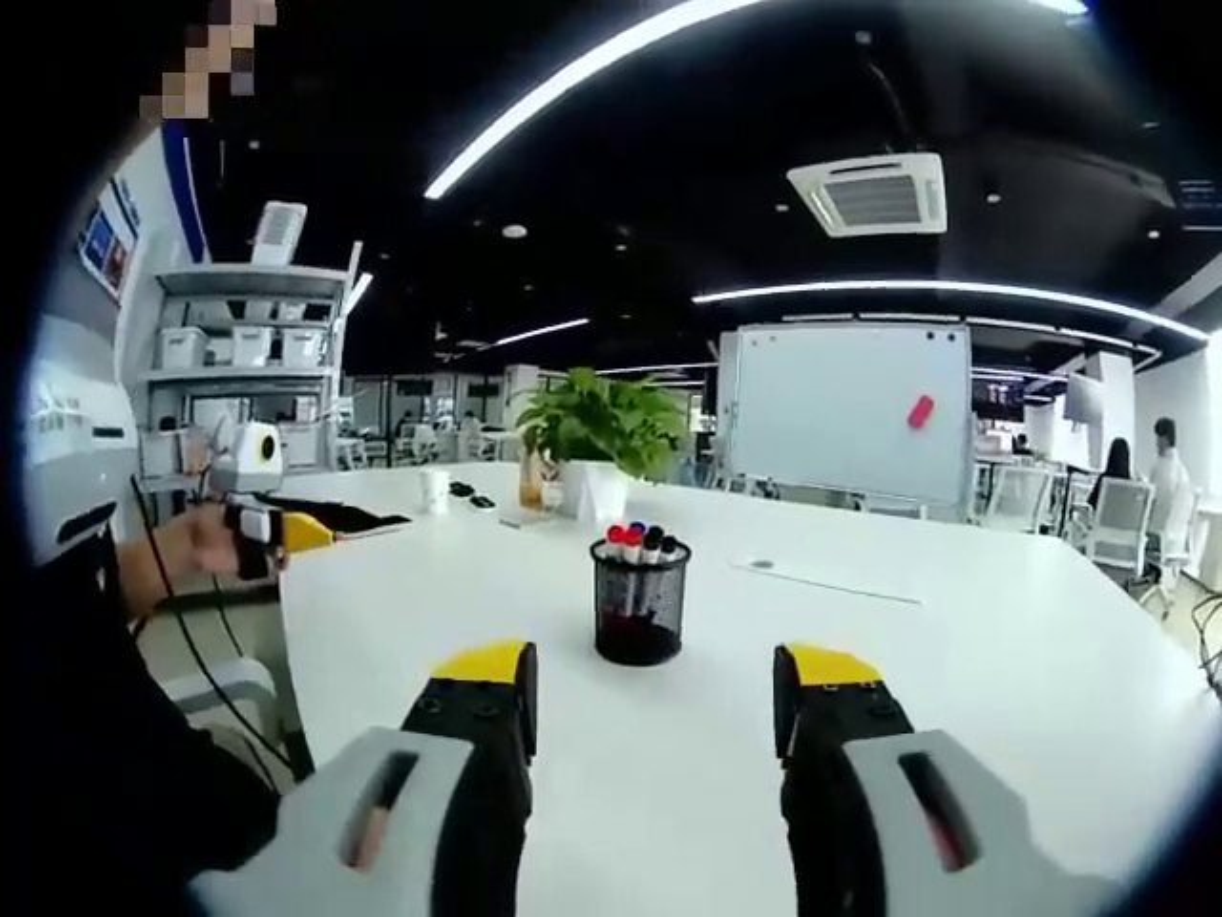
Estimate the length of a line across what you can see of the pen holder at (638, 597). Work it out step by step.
Physical span ~ 7.6 cm
Edges: (594, 602), (681, 606)
Apparent span = sqrt((681 - 594)**2 + (606 - 602)**2) = 87 px
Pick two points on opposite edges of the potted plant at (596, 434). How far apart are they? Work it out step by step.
Physical span ~ 28.0 cm
Edges: (560, 473), (648, 381)
Apparent span = sqrt((648 - 560)**2 + (473 - 381)**2) = 127 px
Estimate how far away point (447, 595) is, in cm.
43.4
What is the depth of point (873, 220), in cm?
200.5
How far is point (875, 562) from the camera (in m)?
0.59
